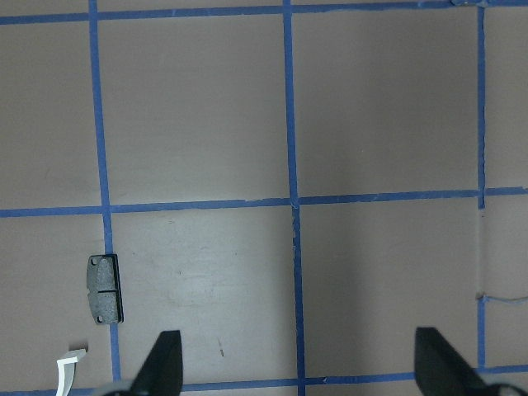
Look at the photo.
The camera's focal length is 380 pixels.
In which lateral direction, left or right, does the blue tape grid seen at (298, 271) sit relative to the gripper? Right
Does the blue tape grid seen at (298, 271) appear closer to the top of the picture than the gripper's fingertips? Yes
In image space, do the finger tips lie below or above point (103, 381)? Above
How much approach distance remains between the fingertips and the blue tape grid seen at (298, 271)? 33.0 cm
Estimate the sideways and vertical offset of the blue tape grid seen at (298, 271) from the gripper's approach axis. Right: 2.7 cm, down: 7.4 cm
